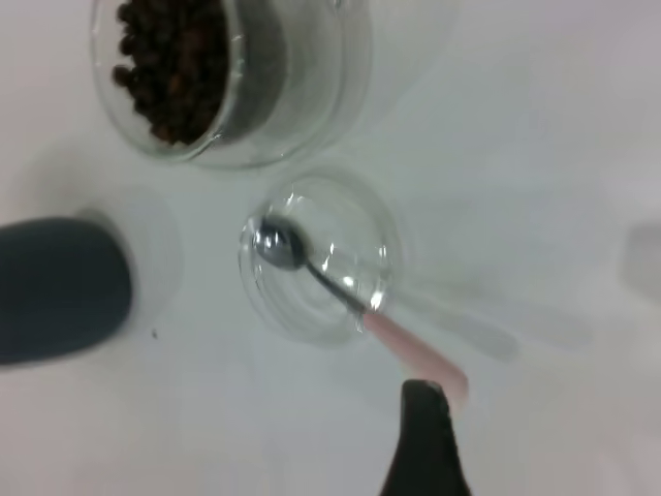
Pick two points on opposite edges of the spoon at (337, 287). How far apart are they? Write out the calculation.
Real span ~ 13.6 cm
Opposite edges: (260, 226), (467, 392)
Span in pixels = sqrt((467 - 260)**2 + (392 - 226)**2) = 265 px
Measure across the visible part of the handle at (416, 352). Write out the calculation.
Real span ~ 5.6 cm
Opposite edges: (377, 314), (465, 400)
Span in pixels = sqrt((465 - 377)**2 + (400 - 314)**2) = 123 px
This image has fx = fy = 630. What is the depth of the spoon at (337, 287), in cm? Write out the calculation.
Distance = focal length * real span / span in pixels = 630 * 13.6 / 265 = 32.3 cm
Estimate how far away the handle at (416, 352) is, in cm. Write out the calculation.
Distance = focal length * real span / span in pixels = 630 * 5.6 / 123 = 28.7 cm
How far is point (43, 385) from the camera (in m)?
0.501
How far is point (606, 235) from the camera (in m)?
0.236
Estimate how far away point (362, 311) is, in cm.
31.0
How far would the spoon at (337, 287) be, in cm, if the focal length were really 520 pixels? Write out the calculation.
Distance = focal length * real span / span in pixels = 520 * 13.6 / 265 = 26.7 cm
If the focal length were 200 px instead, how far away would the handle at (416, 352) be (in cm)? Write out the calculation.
Distance = focal length * real span / span in pixels = 200 * 5.6 / 123 = 9.1 cm
